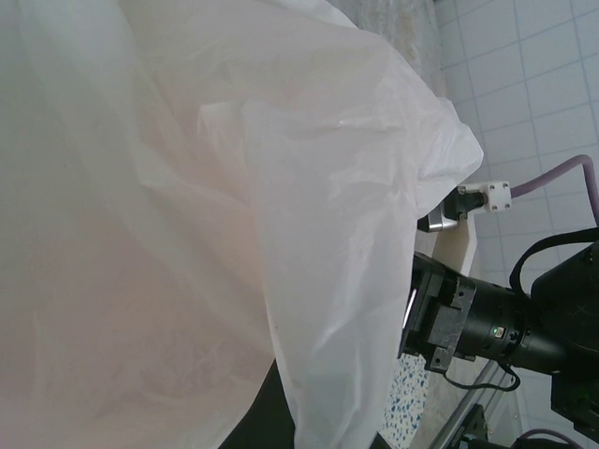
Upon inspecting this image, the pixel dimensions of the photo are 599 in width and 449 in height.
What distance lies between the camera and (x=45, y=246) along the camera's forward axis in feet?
0.619

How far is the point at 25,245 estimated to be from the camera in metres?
0.183

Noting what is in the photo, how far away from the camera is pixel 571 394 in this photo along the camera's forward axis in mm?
254

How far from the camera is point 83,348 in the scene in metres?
0.196

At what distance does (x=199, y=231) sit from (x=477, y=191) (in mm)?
189

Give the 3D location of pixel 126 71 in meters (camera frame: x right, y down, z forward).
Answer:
(-0.108, -0.098, 0.229)

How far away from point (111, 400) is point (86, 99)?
6.80 inches

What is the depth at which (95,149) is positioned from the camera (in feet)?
0.695

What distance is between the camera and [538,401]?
718 millimetres

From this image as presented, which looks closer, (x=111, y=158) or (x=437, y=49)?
(x=111, y=158)

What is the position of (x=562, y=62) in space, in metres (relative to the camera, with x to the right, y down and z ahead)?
(0.454, -0.282, 0.624)

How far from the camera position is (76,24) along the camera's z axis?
0.211 metres

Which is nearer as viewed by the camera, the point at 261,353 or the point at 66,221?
the point at 66,221

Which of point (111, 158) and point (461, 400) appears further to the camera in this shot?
point (461, 400)

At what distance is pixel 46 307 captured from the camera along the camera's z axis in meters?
0.186

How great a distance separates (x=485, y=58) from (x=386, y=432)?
681 mm

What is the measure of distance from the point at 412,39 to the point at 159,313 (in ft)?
1.864
